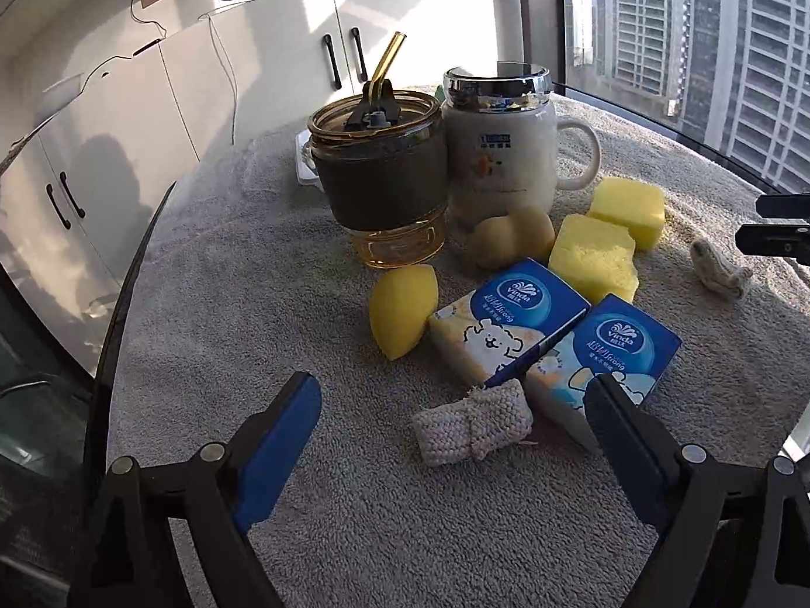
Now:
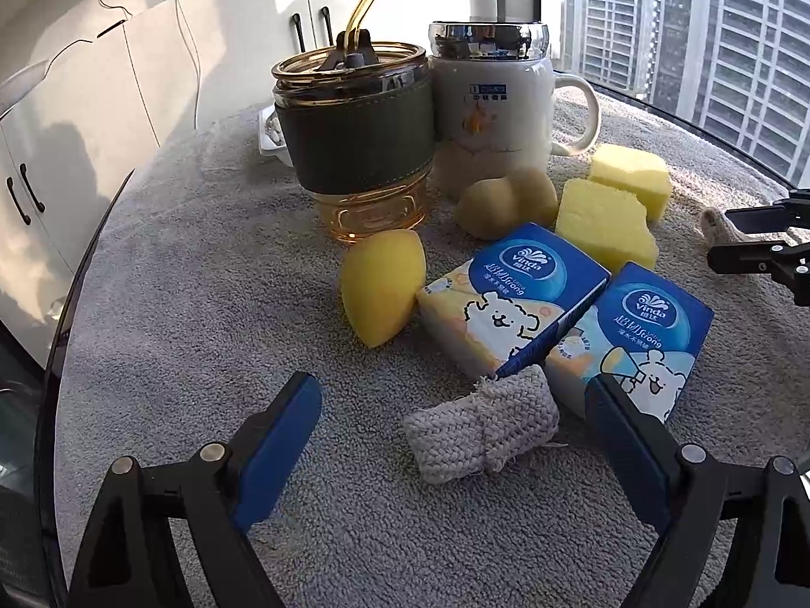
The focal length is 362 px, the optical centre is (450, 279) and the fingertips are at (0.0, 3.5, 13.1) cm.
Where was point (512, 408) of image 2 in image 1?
[493, 412]
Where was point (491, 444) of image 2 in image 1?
[476, 438]
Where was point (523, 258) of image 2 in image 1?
[516, 290]
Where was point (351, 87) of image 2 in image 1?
[375, 145]
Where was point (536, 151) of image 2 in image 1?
[538, 190]
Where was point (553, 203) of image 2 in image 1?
[550, 239]
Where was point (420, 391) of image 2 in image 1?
[428, 395]
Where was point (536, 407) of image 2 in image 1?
[511, 411]
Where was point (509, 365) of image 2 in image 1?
[495, 378]
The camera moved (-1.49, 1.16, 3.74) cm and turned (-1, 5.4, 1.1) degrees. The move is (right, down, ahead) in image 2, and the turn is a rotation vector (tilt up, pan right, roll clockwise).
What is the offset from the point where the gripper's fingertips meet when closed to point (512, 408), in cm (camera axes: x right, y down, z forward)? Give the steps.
In image 1: (493, 412)
Lens distortion: small
With the camera's turn undone = (493, 412) rotated by (1, -5.4, -1.1) degrees = (461, 403)
Shift in x = 461 - 512 = -51 px
Pixels from centre = 461 - 450 = 11 px
Depth = (focal length · move right - pixels from centre · move ahead) / shift = (362 · (-1.49) - 11 · 3.74) / (-51) = (-539.38 - 41.14) / (-51) = -580.52 / (-51) = 11.4 cm
Right of the camera ≈ 2.1 cm
Down from the camera ≈ 4.3 cm
From the fingertips = (right, down, depth) - fingertips = (2.1, 4.3, 11.4) - (0.0, 3.5, 13.1) = (2.1, 0.8, -1.7) cm
Between the fingers? maybe
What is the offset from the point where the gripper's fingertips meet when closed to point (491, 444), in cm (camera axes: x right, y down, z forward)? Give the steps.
In image 1: (476, 438)
Lens distortion: small
With the camera's turn undone = (476, 438) rotated by (1, -5.4, -1.1) degrees = (445, 430)
Shift in x = 445 - 491 = -46 px
Pixels from centre = 445 - 450 = -5 px
Depth = (focal length · move right - pixels from centre · move ahead) / shift = (362 · (-1.49) - (-5) · 3.74) / (-46) = (-539.38 - (-18.7)) / (-46) = -520.68 / (-46) = 11.3 cm
Right of the camera ≈ 1.4 cm
Down from the camera ≈ 5.6 cm
From the fingertips = (right, down, depth) - fingertips = (1.4, 5.6, 11.3) - (0.0, 3.5, 13.1) = (1.4, 2.1, -1.8) cm
Between the fingers? maybe
